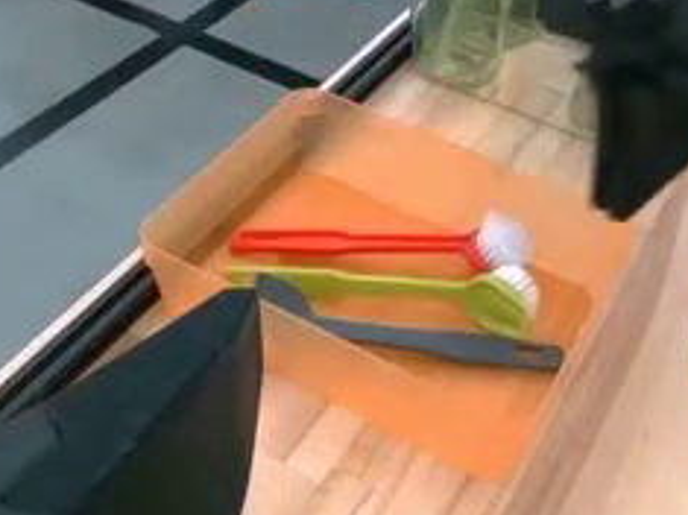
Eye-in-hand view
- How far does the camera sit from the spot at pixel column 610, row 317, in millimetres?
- It's 613 mm away.
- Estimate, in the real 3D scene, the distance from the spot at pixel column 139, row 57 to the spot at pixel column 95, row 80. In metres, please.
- Around 0.125 m.
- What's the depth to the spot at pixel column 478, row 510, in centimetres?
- Around 51.5 cm.
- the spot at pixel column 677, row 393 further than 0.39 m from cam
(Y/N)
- Y
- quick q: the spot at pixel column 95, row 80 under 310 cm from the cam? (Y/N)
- Y
